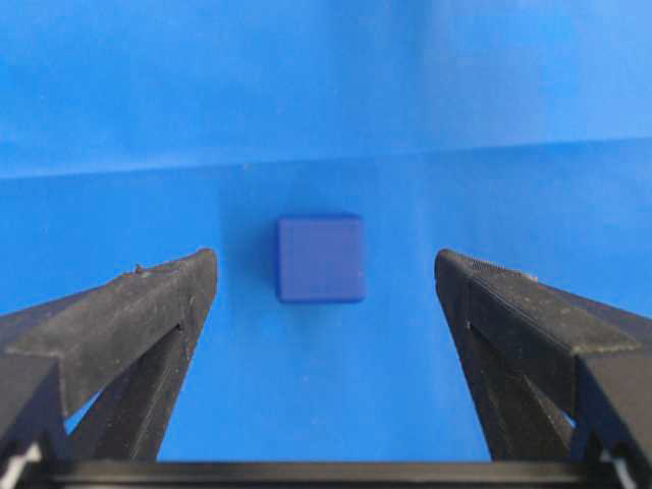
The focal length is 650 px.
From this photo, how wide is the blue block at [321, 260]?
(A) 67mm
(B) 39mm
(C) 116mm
B
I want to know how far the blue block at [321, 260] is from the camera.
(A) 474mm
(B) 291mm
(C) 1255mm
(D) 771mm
B
